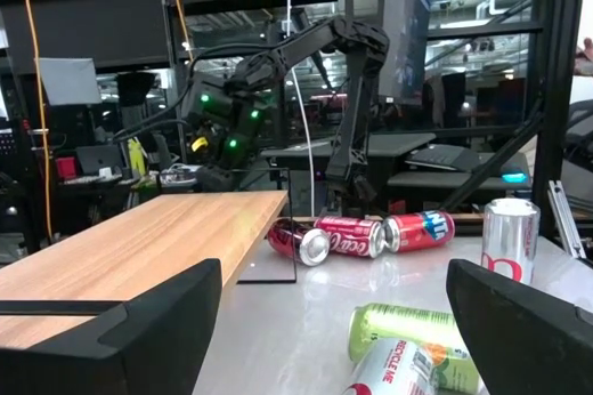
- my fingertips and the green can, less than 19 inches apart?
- Yes.
